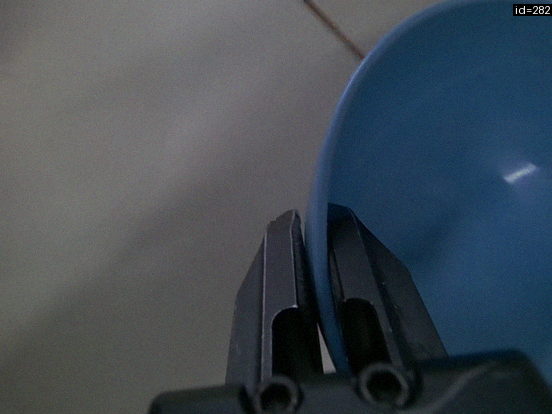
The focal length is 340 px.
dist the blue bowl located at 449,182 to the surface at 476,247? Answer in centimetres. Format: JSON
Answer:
{"value_cm": 2.9}
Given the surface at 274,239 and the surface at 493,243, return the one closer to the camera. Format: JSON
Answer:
{"value": "surface at 274,239"}
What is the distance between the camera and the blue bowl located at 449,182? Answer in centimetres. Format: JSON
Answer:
{"value_cm": 12.7}
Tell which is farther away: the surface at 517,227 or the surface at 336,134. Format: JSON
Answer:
{"value": "surface at 517,227"}
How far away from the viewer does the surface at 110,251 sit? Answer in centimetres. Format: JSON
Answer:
{"value_cm": 13.8}
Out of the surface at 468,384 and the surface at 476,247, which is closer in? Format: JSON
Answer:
{"value": "surface at 468,384"}
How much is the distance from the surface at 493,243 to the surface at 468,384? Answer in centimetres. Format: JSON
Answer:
{"value_cm": 10.5}
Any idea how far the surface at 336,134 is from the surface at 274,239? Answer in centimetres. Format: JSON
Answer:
{"value_cm": 2.7}
